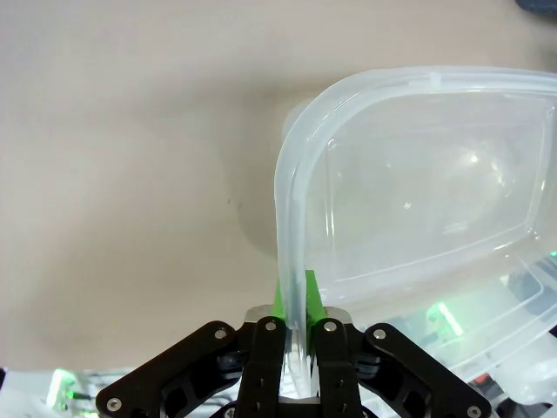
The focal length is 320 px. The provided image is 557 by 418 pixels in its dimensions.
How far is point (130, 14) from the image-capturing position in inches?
6.24

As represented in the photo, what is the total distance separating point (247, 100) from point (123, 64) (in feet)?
0.287

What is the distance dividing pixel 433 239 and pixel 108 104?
27.2 centimetres

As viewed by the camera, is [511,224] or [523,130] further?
[511,224]

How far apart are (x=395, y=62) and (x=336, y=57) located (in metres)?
0.046

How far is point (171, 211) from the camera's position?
0.218m

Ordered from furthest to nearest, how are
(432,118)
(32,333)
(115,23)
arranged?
(32,333) > (432,118) > (115,23)

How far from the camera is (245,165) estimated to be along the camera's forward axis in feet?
0.701

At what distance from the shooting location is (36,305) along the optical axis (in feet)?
0.748

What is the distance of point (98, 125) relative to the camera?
0.604 ft

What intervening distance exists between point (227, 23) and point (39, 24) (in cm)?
13.8

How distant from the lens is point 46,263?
0.215 m

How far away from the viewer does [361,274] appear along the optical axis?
9.78 inches

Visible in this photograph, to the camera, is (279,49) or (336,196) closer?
(279,49)

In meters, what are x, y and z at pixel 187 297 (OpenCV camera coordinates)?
(-0.075, 0.070, 0.249)

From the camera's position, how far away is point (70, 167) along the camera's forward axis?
19.1cm

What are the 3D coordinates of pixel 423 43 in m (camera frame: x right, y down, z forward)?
(0.108, -0.128, 0.195)
